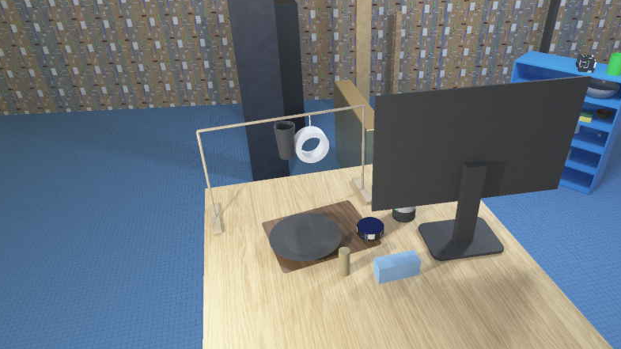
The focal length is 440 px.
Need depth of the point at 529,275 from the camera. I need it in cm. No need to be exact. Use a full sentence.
The point at 529,275 appears at a camera distance of 122 cm.
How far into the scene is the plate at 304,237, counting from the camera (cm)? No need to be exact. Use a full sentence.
The image puts the plate at 304,237 at a depth of 140 cm.
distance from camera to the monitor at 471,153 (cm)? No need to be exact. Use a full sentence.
The scene depth at the monitor at 471,153 is 119 cm.
